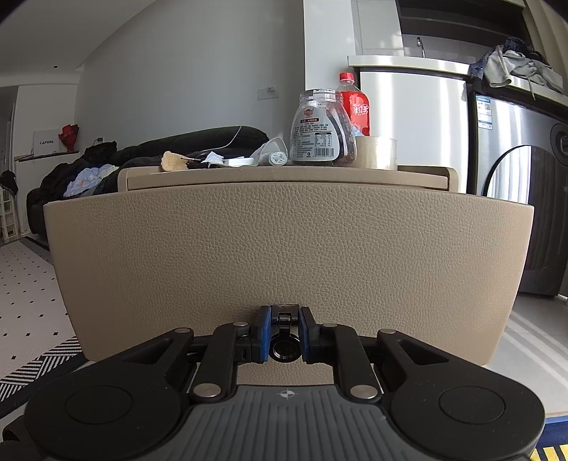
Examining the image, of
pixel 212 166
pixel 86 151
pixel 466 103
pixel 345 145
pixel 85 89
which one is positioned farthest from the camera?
pixel 85 89

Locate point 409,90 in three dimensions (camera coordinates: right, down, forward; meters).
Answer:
(0.496, -0.645, 0.830)

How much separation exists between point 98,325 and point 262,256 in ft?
0.47

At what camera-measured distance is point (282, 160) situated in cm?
33.2

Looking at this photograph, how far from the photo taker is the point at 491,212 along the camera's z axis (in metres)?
0.12

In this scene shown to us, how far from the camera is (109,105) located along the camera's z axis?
233.8cm

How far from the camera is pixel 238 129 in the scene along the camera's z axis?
1.45m

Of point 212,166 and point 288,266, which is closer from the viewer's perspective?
point 288,266

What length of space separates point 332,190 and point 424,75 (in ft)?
3.55

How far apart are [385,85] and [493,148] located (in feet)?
1.64

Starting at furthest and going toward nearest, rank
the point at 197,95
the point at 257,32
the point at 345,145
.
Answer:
the point at 197,95
the point at 257,32
the point at 345,145

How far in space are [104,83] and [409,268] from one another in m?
3.90

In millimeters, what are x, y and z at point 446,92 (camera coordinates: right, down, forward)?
(638, -631, 764)

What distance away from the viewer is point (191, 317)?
5.91 inches

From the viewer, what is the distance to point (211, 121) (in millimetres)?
1879

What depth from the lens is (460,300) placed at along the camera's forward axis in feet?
0.47

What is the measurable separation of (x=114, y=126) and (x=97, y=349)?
3274 mm

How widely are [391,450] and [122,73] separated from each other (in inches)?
139.27

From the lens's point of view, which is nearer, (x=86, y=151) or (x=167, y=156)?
(x=167, y=156)

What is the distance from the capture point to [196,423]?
0.141 feet

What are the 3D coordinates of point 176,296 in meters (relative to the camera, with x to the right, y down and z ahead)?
(-0.065, 0.027, 0.147)

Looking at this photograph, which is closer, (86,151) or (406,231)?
(406,231)

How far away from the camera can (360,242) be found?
13.3 cm
